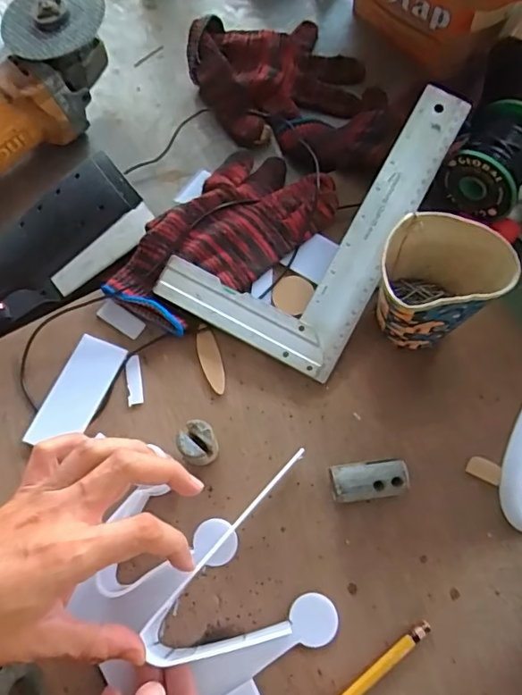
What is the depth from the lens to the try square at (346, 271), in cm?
40.8
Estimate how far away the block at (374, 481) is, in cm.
35.9
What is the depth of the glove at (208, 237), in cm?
42.9
